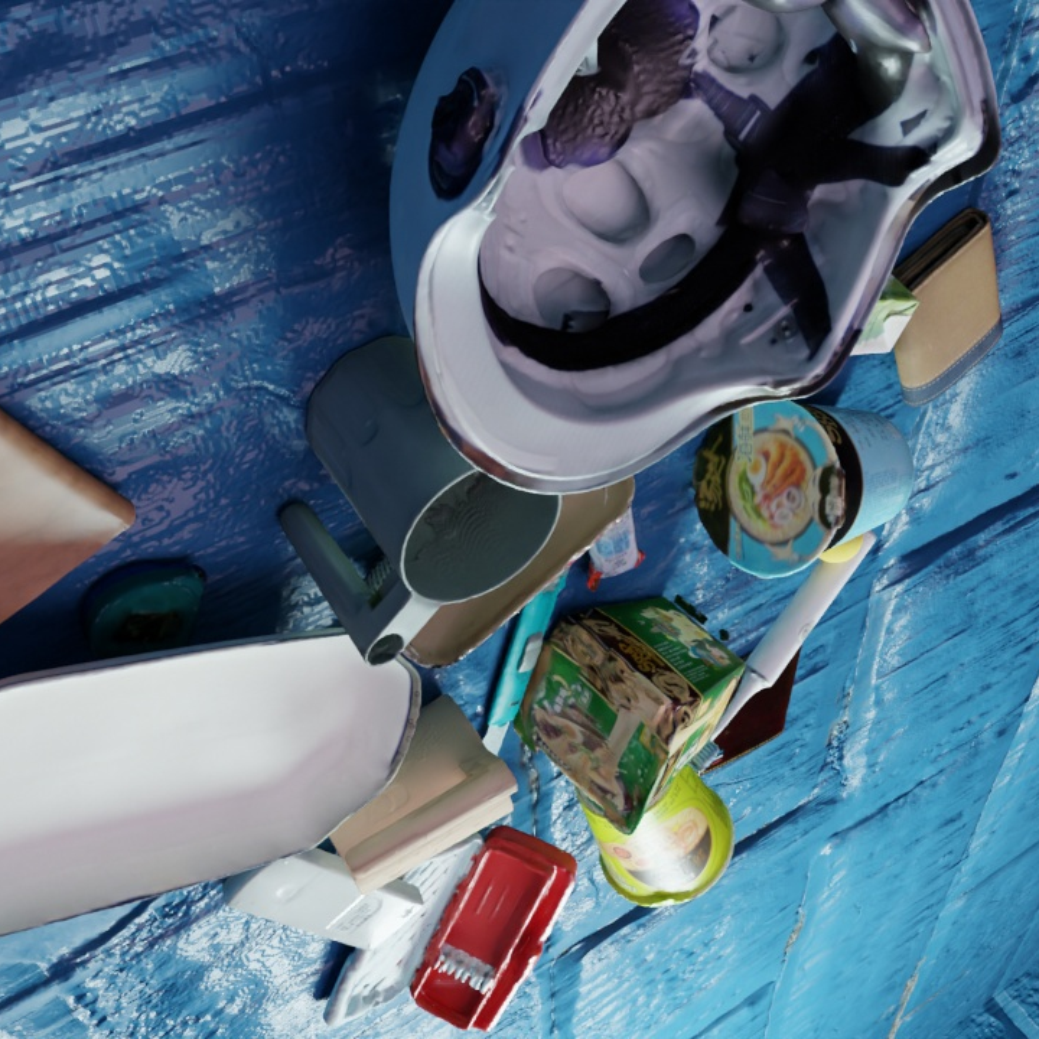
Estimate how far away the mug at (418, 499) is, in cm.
61.9
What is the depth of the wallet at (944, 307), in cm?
86.3
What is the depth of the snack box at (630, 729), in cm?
88.7
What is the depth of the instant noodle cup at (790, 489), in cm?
84.1
